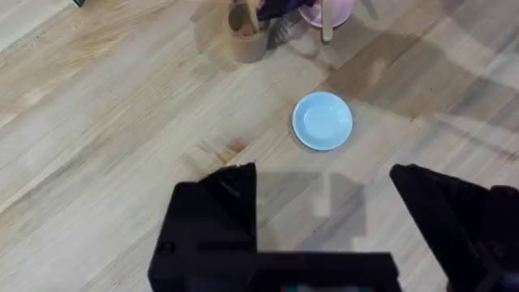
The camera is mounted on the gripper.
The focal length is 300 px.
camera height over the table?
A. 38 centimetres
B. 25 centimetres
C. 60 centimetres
A. 38 centimetres

